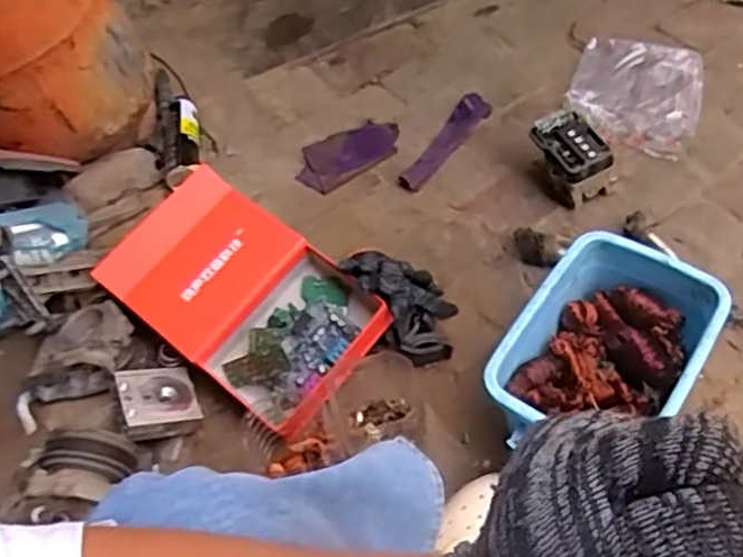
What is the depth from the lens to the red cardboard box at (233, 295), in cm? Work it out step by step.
Edge pixels: (145, 217), (345, 379)
Actual size parallel to the image plane: about 33.8 cm
Apparent size = sqrt((345 - 145)^2 + (379 - 217)^2) = 257 px
Focal length: about 730 px
Depth = focal length * actual size / apparent size = 730 * 33.8 / 257 = 96.0 cm
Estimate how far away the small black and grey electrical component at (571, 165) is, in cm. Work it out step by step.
Edge pixels: (556, 111), (595, 196)
Actual size parallel to the image plane: about 14.1 cm
Apparent size = sqrt((595 - 556)^2 + (196 - 111)^2) = 94 px
Depth = focal length * actual size / apparent size = 730 * 14.1 / 94 = 109.5 cm
